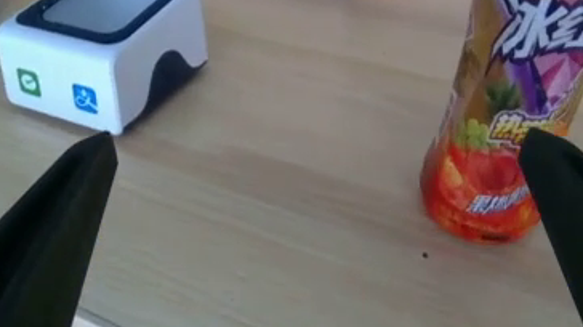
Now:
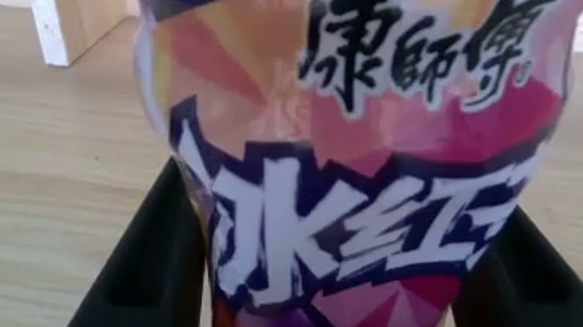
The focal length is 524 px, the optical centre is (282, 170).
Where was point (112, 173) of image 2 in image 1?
[397, 63]
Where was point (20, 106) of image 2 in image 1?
[324, 18]
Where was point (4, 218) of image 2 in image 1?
[339, 77]
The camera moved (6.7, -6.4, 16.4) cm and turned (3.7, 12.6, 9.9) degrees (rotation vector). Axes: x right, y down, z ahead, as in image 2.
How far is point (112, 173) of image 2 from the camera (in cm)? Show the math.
Same point in image 1: (397, 63)
Lens distortion: small
With the camera's turn undone = (397, 63) rotated by (-3.7, -12.6, -9.9) degrees = (263, 92)
Disparity in x = 263 - 112 = 151 px
Pixels from centre = 263 - 282 = -19 px
Depth = (focal length * move right - pixels from centre * move ahead) / disparity = (524 * 6.7 - (-19) * 16.4) / 151 = (3510.8 - (-311.6)) / 151 = 3822.4 / 151 = 25.3 cm
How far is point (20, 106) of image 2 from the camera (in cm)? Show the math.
Same point in image 1: (324, 18)
Lens distortion: small
With the camera's turn undone = (324, 18) rotated by (-3.7, -12.6, -9.9) degrees = (185, 58)
Disparity in x = 185 - 20 = 165 px
Pixels from centre = 185 - 282 = -97 px
Depth = (focal length * move right - pixels from centre * move ahead) / disparity = (524 * 6.7 - (-97) * 16.4) / 165 = (3510.8 - (-1590.8)) / 165 = 5101.6 / 165 = 30.9 cm
